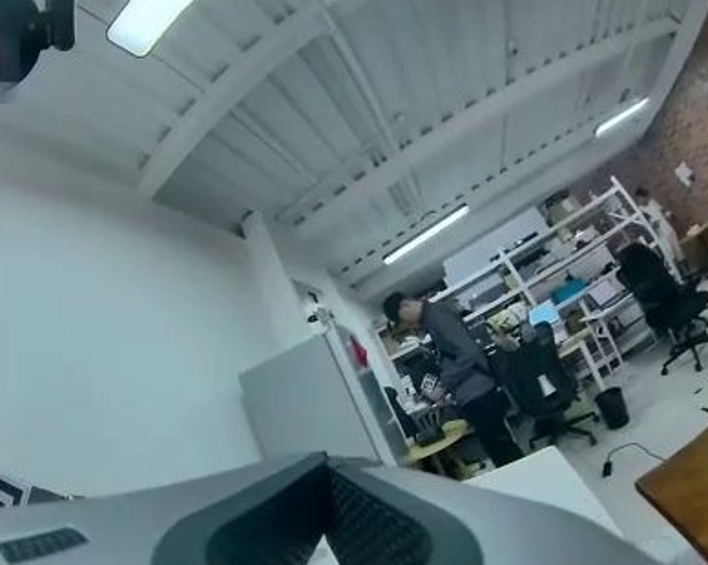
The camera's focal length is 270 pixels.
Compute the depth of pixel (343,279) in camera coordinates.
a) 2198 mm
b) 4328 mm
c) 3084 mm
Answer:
b) 4328 mm
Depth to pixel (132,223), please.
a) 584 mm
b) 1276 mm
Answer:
b) 1276 mm
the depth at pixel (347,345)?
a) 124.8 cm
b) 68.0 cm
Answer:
a) 124.8 cm
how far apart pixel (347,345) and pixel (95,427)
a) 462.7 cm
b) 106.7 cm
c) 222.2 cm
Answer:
b) 106.7 cm
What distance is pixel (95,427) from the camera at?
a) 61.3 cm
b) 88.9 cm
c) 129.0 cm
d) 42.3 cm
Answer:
a) 61.3 cm
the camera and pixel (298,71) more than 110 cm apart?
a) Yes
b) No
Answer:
a) Yes
